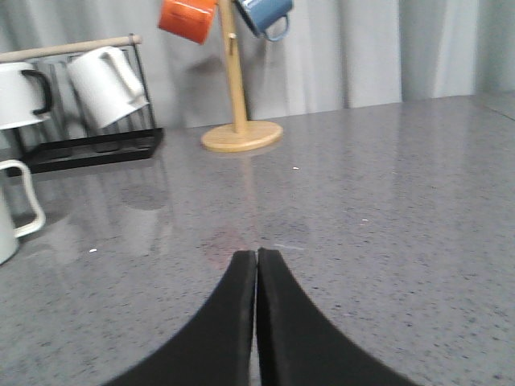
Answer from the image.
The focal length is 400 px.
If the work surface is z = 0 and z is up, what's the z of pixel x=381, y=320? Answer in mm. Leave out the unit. 0
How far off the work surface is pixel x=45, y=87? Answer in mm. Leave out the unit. 123
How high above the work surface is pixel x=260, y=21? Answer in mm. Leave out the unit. 176
